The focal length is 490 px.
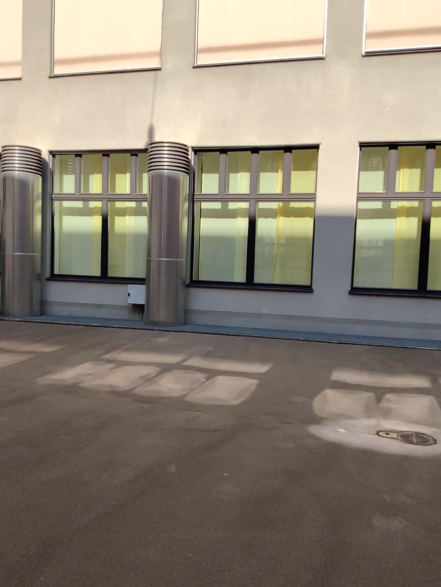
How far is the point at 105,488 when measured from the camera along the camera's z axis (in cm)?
306

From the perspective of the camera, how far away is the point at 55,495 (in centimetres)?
294

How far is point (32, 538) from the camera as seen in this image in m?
2.46

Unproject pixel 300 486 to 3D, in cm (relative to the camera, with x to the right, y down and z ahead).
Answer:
(53, 129, 323)

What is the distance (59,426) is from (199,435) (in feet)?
3.86

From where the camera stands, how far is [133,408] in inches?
184

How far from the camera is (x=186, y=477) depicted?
3.30 metres

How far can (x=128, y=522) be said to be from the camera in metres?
2.67

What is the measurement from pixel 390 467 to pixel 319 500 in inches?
33.9

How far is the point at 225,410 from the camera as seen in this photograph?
15.7 ft

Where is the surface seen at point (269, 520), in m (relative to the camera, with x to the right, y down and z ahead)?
(0.27, 1.30, 2.76)

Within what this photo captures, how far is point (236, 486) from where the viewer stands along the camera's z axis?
3186 mm

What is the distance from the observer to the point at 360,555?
2.46 meters

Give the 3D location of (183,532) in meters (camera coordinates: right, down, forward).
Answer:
(-0.20, 1.28, 2.60)
